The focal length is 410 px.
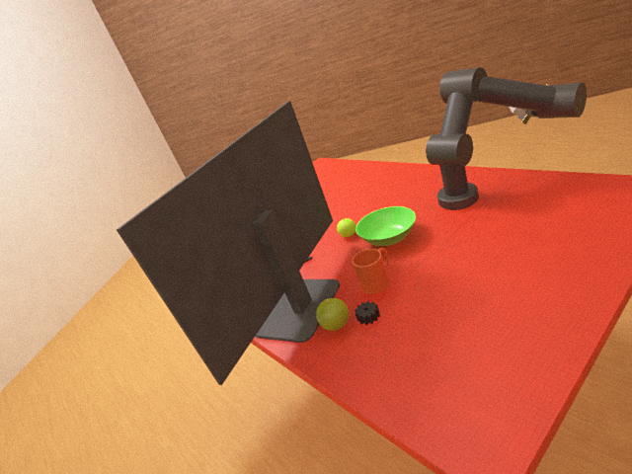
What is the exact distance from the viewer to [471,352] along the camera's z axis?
2.547 feet

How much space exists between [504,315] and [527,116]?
81.6 cm

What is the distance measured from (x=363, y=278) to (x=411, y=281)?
0.117 meters

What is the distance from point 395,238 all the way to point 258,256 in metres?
0.394

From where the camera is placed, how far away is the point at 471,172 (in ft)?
4.508

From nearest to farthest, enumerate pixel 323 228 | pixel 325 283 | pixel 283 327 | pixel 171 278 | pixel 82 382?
pixel 171 278
pixel 283 327
pixel 325 283
pixel 323 228
pixel 82 382

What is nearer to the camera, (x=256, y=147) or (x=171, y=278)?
(x=171, y=278)

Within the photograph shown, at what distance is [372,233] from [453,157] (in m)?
0.311

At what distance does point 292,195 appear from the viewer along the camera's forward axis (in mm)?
1051

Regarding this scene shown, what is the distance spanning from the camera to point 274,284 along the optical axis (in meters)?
0.966

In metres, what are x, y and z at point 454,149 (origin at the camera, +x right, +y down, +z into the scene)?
(0.374, -0.236, 1.109)

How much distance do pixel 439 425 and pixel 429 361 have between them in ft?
0.436

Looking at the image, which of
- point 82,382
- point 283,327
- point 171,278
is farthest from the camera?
point 82,382

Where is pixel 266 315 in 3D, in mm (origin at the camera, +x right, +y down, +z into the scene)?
(-113, 178, 935)

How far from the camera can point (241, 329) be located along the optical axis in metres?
0.862

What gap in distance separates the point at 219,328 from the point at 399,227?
2.082 feet

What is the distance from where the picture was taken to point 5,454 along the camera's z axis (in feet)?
7.027

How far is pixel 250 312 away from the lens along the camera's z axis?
888mm

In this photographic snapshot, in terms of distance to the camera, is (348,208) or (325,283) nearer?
(325,283)

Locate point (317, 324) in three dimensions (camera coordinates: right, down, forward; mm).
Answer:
(4, 207, 972)

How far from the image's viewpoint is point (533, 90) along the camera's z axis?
43.55 inches

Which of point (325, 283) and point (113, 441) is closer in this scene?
point (325, 283)

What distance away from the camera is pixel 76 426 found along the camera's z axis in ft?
7.047
